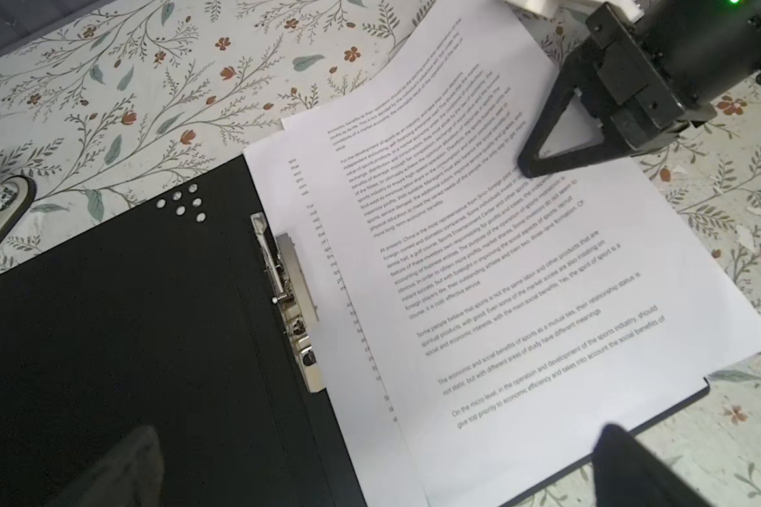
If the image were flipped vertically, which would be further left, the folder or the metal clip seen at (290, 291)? The folder
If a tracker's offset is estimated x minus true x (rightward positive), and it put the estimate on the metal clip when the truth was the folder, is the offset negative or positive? Positive
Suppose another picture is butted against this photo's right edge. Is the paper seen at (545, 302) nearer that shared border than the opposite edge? Yes
